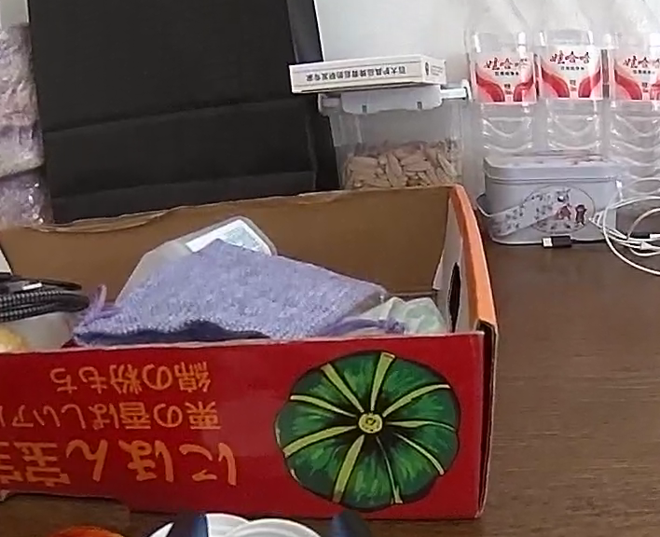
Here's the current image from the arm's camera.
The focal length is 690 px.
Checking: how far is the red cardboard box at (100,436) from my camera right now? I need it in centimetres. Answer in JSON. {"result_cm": 23.0}
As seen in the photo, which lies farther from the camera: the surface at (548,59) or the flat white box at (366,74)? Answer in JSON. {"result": "surface at (548,59)"}
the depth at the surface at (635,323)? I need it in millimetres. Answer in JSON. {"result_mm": 373}
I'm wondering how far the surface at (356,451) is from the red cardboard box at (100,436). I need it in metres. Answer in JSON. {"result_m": 0.091}
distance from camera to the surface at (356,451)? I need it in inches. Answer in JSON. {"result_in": 8.6}
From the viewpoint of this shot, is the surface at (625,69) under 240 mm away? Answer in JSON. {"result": false}
